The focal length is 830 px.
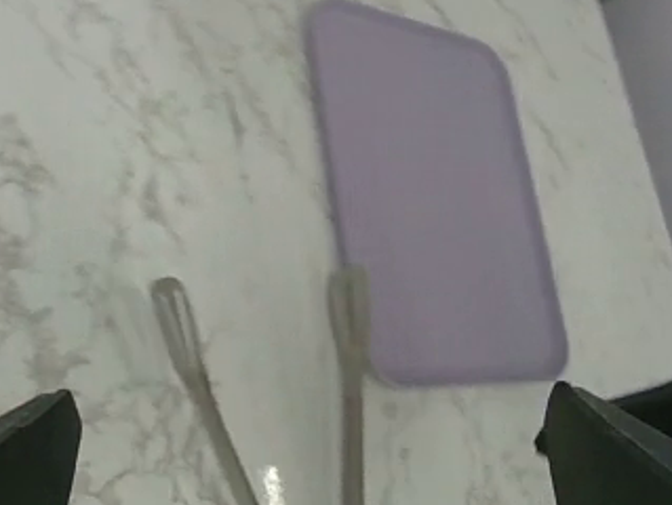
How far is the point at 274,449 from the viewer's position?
0.497 meters

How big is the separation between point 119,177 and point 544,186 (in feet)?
1.357

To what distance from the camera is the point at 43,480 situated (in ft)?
0.413

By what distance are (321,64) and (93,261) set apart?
25.0cm

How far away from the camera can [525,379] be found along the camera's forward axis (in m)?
0.650

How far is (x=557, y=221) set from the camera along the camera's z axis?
0.751 metres

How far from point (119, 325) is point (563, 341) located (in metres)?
0.394

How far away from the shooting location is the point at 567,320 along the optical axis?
71.7 cm

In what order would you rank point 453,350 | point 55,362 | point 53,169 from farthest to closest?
point 453,350, point 53,169, point 55,362

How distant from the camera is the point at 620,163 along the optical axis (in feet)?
2.791

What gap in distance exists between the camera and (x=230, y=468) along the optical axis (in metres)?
0.475

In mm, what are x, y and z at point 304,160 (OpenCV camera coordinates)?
(-23, -64, 588)

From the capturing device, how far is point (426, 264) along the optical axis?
2.054 feet

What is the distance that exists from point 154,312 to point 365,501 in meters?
0.184

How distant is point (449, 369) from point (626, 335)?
243 mm

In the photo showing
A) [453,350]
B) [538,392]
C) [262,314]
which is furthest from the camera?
[538,392]

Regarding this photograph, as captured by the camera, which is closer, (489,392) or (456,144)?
(489,392)

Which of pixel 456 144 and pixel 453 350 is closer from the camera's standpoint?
pixel 453 350

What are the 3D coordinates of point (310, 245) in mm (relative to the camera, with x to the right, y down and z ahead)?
(-18, -4, 567)

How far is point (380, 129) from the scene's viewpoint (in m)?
0.642

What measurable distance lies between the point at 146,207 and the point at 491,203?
0.316 metres

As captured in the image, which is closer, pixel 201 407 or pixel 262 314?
pixel 201 407

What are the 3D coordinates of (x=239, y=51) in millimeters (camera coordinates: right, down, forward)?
(-68, -140, 584)
